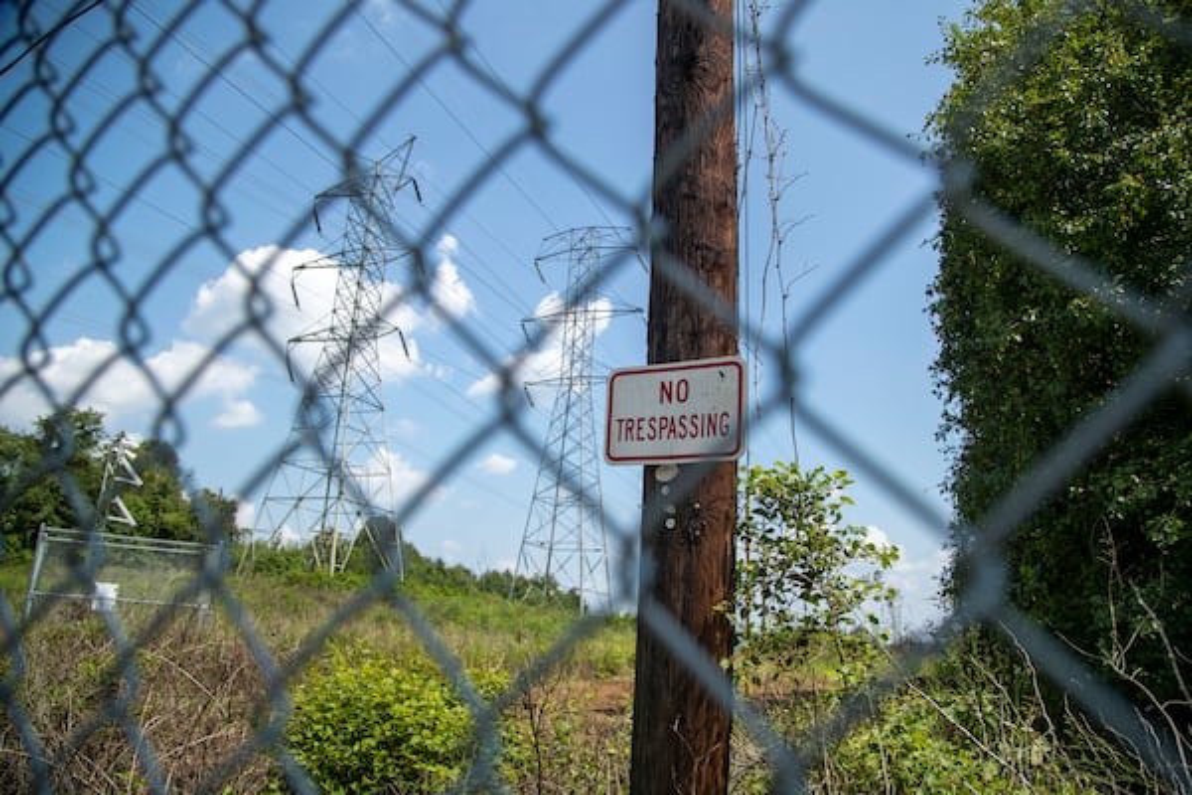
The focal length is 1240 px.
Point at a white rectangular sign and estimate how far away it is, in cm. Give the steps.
Position in the image: (676, 412)
Edges: (604, 426), (744, 400)
Span in pixels = sqrt((744 - 604)**2 + (426 - 400)**2) = 142 px
Physical span ~ 43.0 cm
Distance = focal length * physical span / span in pixels = 1240 * 43.0 / 142 = 375.5 cm
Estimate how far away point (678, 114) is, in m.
4.24
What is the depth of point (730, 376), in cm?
364.9
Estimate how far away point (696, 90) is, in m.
4.18
